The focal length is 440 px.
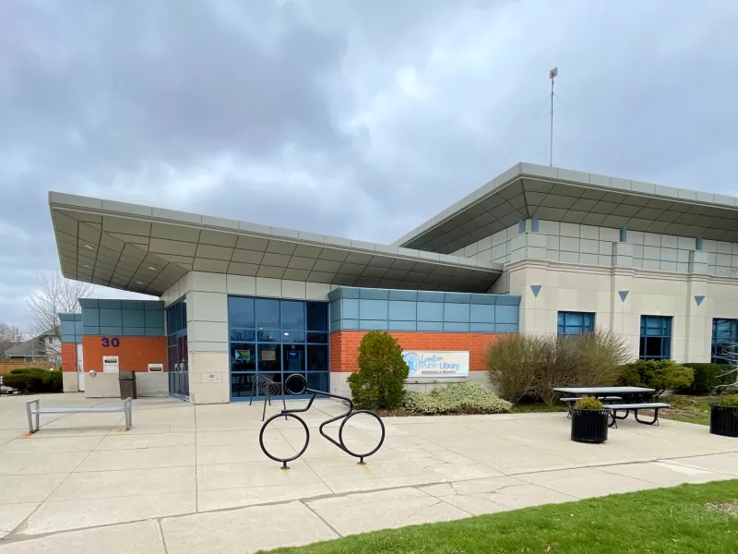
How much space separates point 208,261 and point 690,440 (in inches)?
519

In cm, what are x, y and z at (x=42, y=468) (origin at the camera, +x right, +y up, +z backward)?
(-494, -290, -666)

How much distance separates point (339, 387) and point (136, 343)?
32.7 ft

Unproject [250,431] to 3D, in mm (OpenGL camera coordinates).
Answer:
(-2560, -3337, -9500)

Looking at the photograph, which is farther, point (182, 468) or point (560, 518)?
point (182, 468)

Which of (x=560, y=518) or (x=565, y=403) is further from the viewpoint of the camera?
(x=565, y=403)

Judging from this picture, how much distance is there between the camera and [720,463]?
24.1 feet

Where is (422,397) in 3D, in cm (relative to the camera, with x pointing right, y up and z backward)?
(156, -354, -1292)

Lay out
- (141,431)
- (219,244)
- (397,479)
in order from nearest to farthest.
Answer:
(397,479) → (141,431) → (219,244)

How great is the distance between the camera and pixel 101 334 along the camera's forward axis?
734 inches

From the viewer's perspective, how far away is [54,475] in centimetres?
629

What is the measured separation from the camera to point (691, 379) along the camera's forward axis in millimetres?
15617

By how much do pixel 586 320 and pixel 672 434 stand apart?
7.70 meters

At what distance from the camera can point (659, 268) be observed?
60.5 ft

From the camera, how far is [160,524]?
15.0 ft

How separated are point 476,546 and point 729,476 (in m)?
5.17

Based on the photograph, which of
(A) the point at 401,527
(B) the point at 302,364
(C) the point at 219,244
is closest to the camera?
(A) the point at 401,527

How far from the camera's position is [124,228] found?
12094mm

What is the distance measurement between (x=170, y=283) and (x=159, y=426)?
832 cm

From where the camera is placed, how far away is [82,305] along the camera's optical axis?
18578mm

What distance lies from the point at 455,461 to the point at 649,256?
15.6 m

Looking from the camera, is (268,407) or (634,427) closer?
(634,427)

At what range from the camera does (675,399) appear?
15516 millimetres
